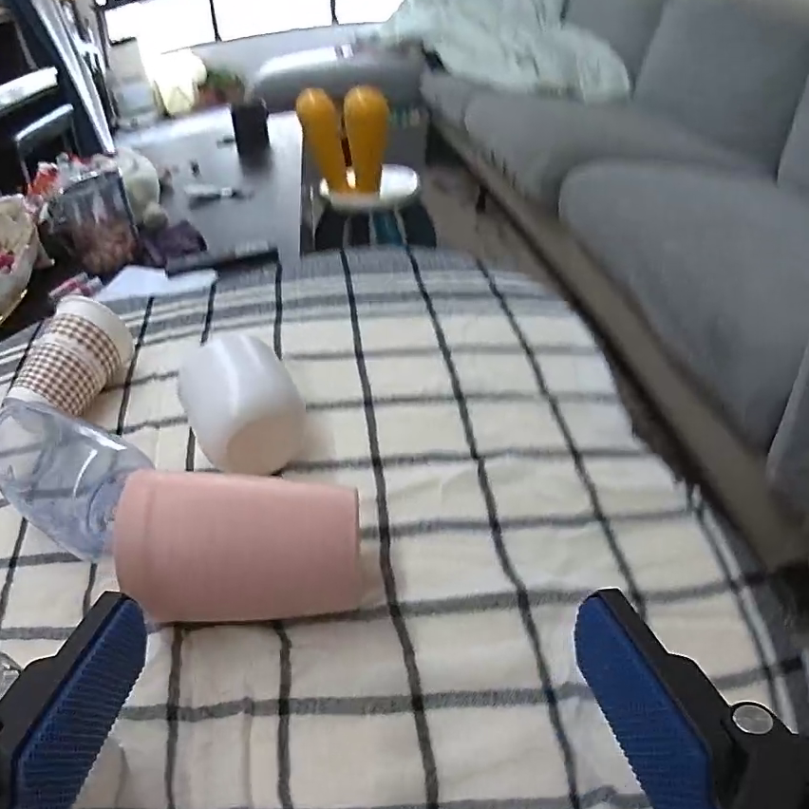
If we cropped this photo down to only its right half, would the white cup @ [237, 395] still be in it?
no
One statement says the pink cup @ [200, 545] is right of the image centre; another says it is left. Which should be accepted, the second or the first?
the second
